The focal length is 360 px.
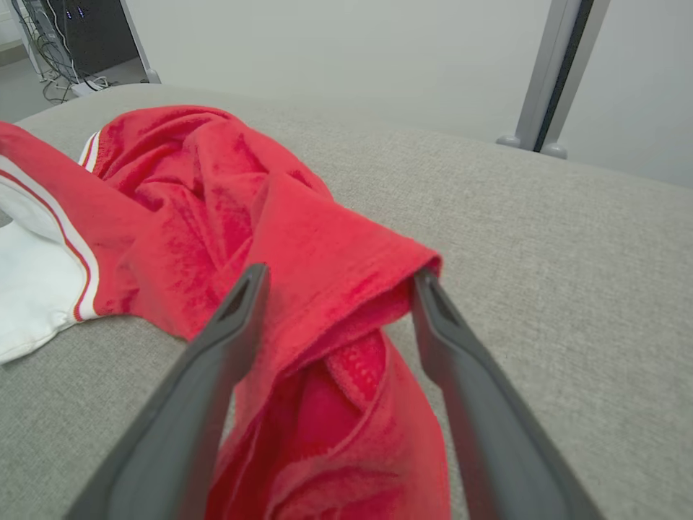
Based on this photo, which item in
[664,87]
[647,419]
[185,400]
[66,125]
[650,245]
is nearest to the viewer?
[185,400]

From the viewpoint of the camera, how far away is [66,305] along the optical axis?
0.640ft

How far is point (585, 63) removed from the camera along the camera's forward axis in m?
0.475

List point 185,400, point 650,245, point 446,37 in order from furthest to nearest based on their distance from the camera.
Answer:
point 446,37 > point 650,245 > point 185,400

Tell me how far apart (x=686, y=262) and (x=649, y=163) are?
40.2 centimetres

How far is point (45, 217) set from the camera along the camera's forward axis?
0.219 meters

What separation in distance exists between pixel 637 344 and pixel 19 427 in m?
0.296

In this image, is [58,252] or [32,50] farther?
[32,50]

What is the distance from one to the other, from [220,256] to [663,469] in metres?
0.208

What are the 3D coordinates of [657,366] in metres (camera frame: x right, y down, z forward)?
(0.143, 0.049, 0.159)

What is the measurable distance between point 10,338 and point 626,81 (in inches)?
26.91

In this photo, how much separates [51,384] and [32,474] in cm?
4.2

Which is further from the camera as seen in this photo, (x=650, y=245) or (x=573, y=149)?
(x=573, y=149)

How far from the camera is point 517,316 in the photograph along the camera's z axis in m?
0.181

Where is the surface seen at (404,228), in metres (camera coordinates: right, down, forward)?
(0.038, -0.021, 0.233)

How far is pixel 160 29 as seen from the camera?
0.863m

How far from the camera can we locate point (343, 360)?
0.351ft

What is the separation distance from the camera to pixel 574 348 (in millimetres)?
167

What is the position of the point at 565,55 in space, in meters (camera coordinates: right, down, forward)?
(0.311, -0.290, 0.492)

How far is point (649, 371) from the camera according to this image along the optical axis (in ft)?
0.518

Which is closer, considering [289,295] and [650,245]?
[289,295]

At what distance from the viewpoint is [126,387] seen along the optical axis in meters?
0.166
